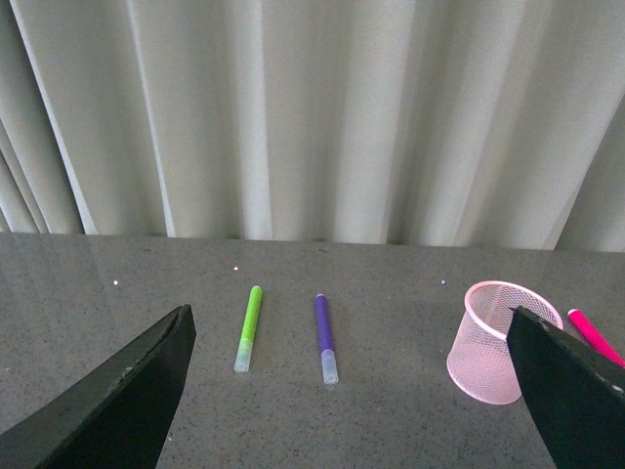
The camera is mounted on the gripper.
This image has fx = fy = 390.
Of two statements, 'the cup is left of the centre' and 'the cup is right of the centre', which is true, the first or the second? the second
If only the left half of the picture were kept, would the cup be cropped out? yes
